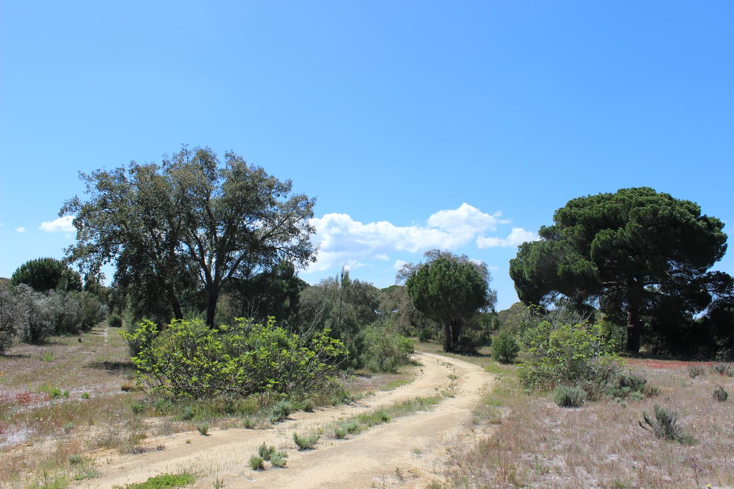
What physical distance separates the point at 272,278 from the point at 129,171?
9295 mm

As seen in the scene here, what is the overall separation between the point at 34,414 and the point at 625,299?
32585 millimetres

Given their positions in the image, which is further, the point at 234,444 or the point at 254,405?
the point at 254,405

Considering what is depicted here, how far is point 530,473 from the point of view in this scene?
5.87 metres

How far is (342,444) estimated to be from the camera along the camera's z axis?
7.77m

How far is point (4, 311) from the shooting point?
80.0ft

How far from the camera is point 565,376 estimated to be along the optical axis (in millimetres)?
13453

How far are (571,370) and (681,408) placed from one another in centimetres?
414

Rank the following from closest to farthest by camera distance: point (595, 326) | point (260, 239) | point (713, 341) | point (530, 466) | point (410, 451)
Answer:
point (530, 466) < point (410, 451) < point (595, 326) < point (260, 239) < point (713, 341)

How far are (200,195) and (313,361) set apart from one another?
13324mm

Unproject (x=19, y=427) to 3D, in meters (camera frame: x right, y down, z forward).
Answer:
(-7.05, 3.71, 8.87)

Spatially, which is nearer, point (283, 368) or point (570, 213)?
point (283, 368)

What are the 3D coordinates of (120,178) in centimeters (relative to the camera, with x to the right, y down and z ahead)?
(-1266, -337, 2245)

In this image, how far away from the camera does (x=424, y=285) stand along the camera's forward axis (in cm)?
3797

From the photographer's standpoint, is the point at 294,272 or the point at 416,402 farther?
the point at 294,272

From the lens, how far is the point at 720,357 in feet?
85.8

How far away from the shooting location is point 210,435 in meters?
8.47

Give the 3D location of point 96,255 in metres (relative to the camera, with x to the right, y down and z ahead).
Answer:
(-13.23, 0.54, 21.39)

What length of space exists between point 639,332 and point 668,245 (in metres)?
8.54

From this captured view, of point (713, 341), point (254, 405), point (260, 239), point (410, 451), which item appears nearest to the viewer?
point (410, 451)

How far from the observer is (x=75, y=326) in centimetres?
4406

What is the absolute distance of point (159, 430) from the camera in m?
8.70

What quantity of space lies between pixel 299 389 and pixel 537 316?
1617 cm
